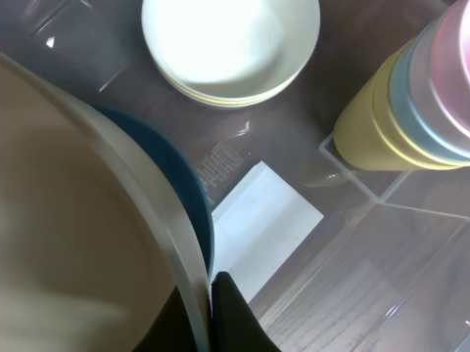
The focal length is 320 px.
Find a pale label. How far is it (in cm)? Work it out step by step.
Pixel: (264, 230)
Edges: (220, 203), (285, 260)
Size in the image = sqrt((285 - 220)**2 + (260 - 203)**2) = 86 px
True size ~ 7.2 cm
Distance from the camera = focal length * true size / size in the image = 320 * 7.2 / 86 = 26.8 cm
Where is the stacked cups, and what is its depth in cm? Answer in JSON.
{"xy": [432, 108], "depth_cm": 13.8}
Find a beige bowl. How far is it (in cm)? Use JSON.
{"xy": [12, 196], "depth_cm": 13.3}
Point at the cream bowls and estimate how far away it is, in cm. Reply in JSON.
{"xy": [232, 49], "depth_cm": 26.8}
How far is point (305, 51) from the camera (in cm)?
21.9
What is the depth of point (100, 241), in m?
0.13
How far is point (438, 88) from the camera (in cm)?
13.2
